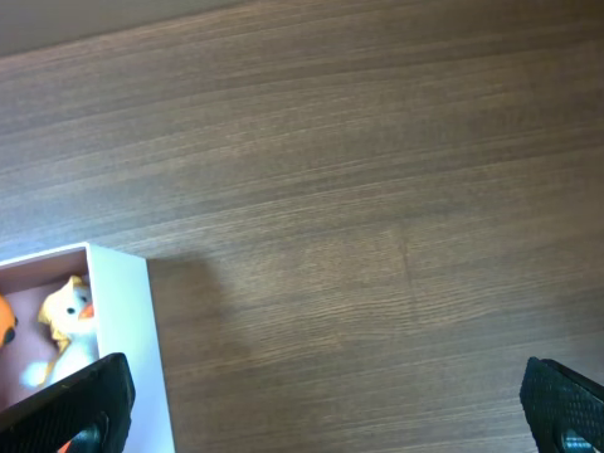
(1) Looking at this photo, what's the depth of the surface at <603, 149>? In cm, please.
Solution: 38.1 cm
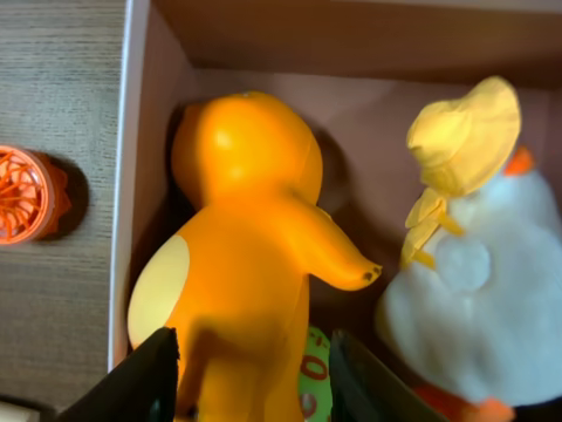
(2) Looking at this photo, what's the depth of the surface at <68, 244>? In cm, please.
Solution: 20.7 cm
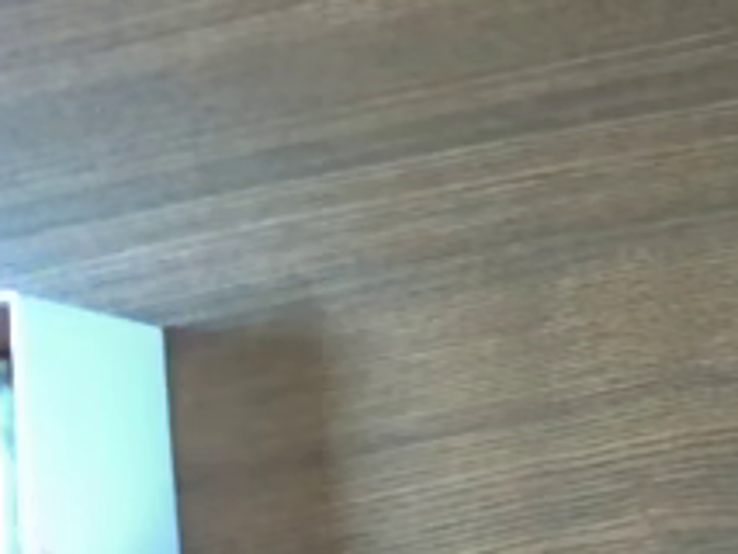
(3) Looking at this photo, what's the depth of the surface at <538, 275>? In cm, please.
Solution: 39.3 cm
